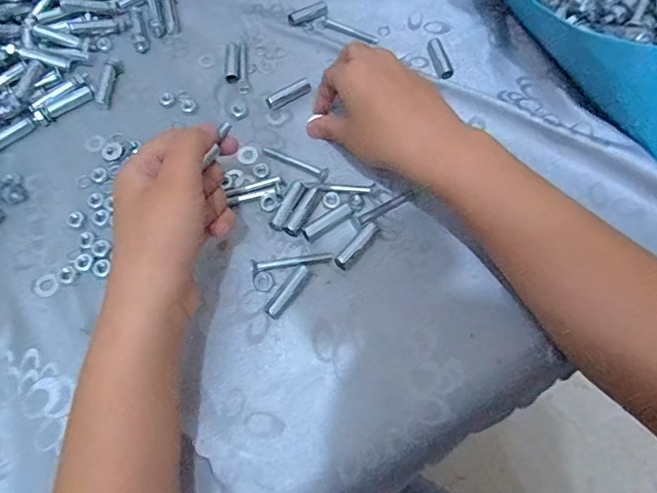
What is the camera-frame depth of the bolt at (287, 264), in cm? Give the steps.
Edges: (252, 268), (333, 259)
Actual span parallel to the image plane ≈ 5.6 cm
Span in pixels = √((333 − 252)² + (268 − 259)²) = 81 px
Focal length ≈ 470 px
Distance from the camera = focal length × actual span / span in pixels = 470 × 5.6 / 81 = 32.5 cm
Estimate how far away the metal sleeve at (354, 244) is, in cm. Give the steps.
Edges: (376, 224), (338, 267)
Actual span parallel to the image plane ≈ 4.0 cm
Span in pixels = √((376 − 338)² + (267 − 224)²) = 57 px
Distance from the camera = focal length × actual span / span in pixels = 470 × 4.0 / 57 = 33.0 cm
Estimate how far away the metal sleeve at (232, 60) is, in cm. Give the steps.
Edges: (231, 42), (232, 83)
Actual span parallel to the image plane ≈ 3.6 cm
Span in pixels = √((232 − 231)² + (83 − 42)²) = 41 px
Distance from the camera = focal length × actual span / span in pixels = 470 × 3.6 / 41 = 41.3 cm
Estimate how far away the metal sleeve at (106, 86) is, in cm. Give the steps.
Edges: (112, 64), (100, 106)
Actual span parallel to the image plane ≈ 3.8 cm
Span in pixels = √((112 − 100)² + (106 − 64)²) = 44 px
Distance from the camera = focal length × actual span / span in pixels = 470 × 3.8 / 44 = 40.6 cm
